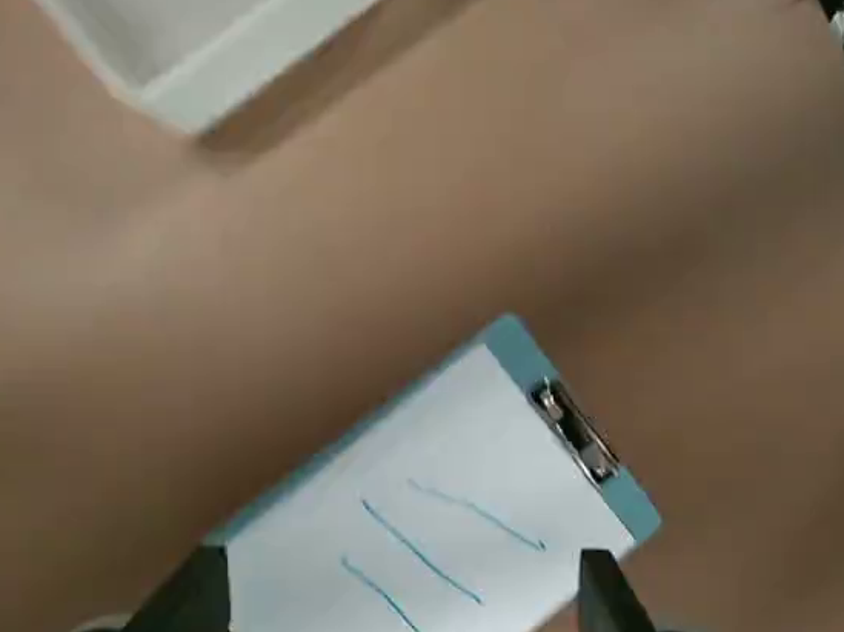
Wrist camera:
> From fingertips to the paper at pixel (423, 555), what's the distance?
33.8 cm
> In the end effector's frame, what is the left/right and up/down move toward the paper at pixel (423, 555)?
1.0 cm left; 14.3 cm down
